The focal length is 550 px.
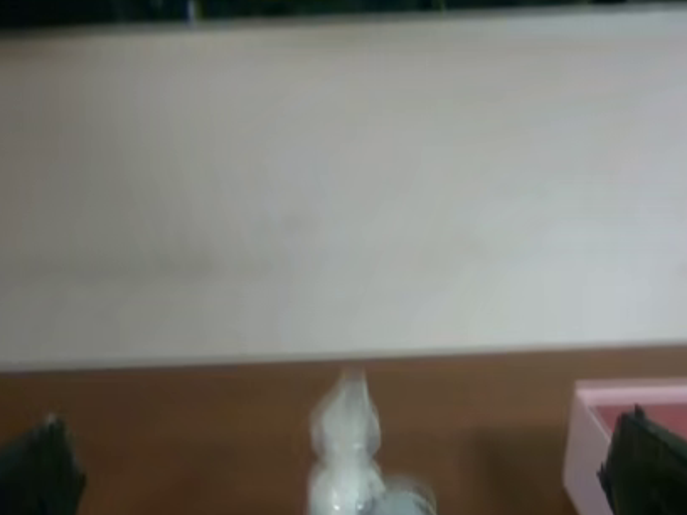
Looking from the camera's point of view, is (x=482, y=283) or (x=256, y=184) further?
(x=482, y=283)

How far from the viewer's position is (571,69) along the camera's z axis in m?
0.567

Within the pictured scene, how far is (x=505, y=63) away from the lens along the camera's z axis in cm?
56.3

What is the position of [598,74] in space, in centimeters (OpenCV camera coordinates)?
(26.9, -19.2, 56.9)

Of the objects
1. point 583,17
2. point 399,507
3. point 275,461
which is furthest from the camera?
point 583,17

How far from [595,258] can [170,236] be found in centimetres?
49.2

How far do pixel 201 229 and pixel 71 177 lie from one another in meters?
0.149

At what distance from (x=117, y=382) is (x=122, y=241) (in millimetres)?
163

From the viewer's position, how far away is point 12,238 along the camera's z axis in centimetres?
61.7

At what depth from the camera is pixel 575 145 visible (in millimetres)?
594

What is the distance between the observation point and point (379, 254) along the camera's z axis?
2.080 feet

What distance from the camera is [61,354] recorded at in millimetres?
668

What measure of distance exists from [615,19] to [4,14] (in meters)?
0.681

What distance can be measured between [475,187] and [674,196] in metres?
0.230

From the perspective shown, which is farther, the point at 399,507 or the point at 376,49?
the point at 376,49

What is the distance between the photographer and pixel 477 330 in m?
0.670

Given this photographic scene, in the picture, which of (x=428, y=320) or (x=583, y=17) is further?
(x=428, y=320)

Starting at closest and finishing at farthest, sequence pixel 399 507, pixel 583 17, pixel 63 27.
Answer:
1. pixel 399 507
2. pixel 583 17
3. pixel 63 27

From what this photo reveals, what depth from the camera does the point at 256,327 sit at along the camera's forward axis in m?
0.662

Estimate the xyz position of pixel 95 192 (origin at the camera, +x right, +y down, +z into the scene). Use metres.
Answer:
(-0.274, -0.072, 0.602)

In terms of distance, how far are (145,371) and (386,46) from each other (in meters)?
0.458

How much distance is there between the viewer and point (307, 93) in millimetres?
571

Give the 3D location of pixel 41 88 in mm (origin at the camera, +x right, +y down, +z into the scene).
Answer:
(-314, -176, 564)
